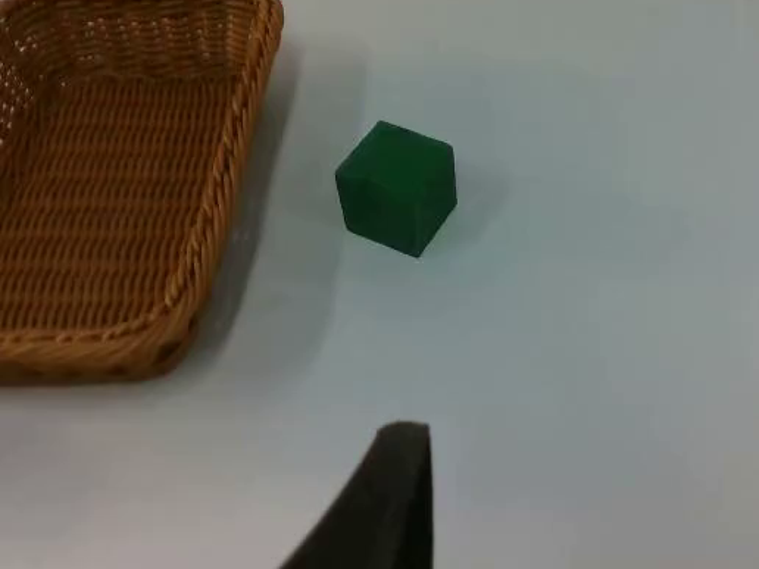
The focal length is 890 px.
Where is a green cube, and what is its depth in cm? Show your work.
Position in the image: (397, 190)
Opposite edges: (375, 239), (417, 134)
Span in the image = √((417 − 375)² + (239 − 134)²) = 113 px
Actual span ≈ 6.5 cm
Depth = focal length × actual span ÷ span in the image = 890 × 6.5 ÷ 113 = 51.2 cm
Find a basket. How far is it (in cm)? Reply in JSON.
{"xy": [133, 84], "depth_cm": 61.1}
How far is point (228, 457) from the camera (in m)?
0.435
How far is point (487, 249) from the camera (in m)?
0.514
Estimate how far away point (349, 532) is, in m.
0.086
